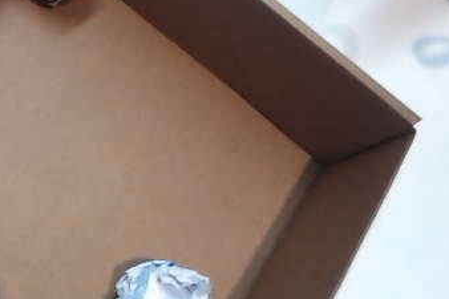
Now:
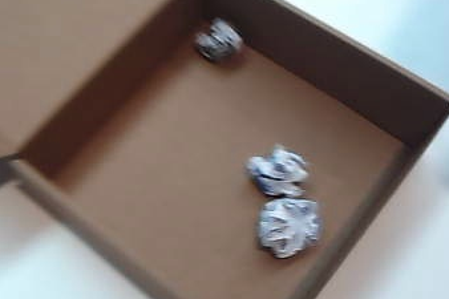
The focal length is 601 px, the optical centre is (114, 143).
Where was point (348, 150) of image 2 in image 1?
[240, 168]
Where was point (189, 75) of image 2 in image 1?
[2, 25]
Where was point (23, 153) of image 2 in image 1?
out of view
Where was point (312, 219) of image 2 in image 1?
out of view
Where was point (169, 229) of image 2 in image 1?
out of view
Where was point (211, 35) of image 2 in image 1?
out of view
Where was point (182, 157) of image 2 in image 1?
out of view
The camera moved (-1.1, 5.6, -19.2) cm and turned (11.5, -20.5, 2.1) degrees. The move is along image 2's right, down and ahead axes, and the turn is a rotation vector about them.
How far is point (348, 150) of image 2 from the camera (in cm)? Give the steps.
Match in image 1: (240, 168)
Lens distortion: small
With the camera's turn undone = (240, 168) rotated by (-11.5, 20.5, -2.1) degrees = (507, 297)
Parallax in x = 507 - 348 = 159 px
Pixels from centre = 507 - 114 = 393 px
Depth = (focal length · move right - pixels from centre · move ahead) / parallax = (601 · (-1.1) - 393 · (-19.2)) / 159 = (-661.1 - (-7545.6)) / 159 = 6884.5 / 159 = 43.3 cm
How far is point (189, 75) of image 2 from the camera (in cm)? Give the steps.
Match in image 1: (2, 25)
Lens distortion: small
With the camera's turn undone = (2, 25) rotated by (-11.5, 20.5, -2.1) degrees = (218, 149)
Parallax in y = 149 - 75 = 74 px
Pixels from centre = 149 - 143 = 6 px
Depth = (focal length · move down - pixels from centre · move ahead) / parallax = (601 · 5.6 - 6 · (-19.2)) / 74 = (3365.6 - (-115.2)) / 74 = 3480.8 / 74 = 47.0 cm
